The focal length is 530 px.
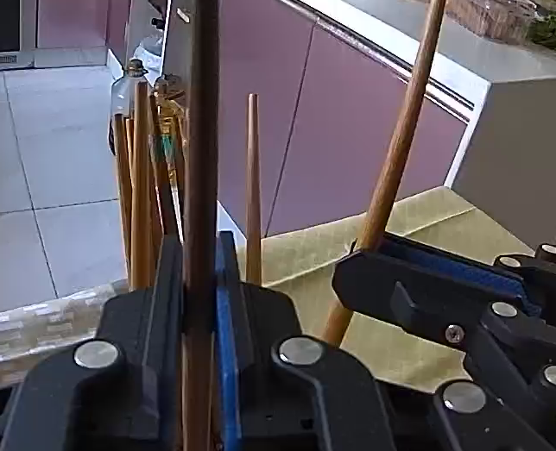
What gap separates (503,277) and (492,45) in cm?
84.6

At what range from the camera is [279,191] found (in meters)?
1.234

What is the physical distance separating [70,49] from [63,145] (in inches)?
27.86

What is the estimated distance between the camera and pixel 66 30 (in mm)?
2133

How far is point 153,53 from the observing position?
182.6 centimetres

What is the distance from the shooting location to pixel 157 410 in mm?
77

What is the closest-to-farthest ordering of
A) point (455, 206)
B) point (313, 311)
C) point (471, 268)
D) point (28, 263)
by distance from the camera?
point (471, 268), point (313, 311), point (455, 206), point (28, 263)

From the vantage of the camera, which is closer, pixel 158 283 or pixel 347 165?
pixel 158 283

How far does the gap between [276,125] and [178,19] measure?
2.321 feet

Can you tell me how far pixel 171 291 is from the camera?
0.331 ft

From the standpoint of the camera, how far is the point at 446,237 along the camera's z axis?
508 mm

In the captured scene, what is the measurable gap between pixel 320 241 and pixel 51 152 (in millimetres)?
1516

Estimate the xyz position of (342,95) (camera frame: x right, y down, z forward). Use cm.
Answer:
(12.3, -23.8, 96.5)

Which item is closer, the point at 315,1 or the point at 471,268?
the point at 471,268

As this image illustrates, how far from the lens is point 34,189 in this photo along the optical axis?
154.6cm

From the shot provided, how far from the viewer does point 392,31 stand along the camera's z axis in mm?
802

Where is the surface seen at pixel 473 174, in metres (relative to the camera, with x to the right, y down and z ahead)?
(0.304, -0.067, 0.785)

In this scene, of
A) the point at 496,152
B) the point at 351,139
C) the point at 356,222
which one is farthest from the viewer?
the point at 351,139

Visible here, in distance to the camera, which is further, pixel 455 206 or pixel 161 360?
pixel 455 206

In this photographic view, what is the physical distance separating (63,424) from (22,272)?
1.367 meters

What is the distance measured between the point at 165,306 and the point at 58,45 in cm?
241.8

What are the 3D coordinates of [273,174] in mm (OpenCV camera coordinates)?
(-11, -119, 1246)

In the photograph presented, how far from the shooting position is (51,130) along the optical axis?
1819 mm
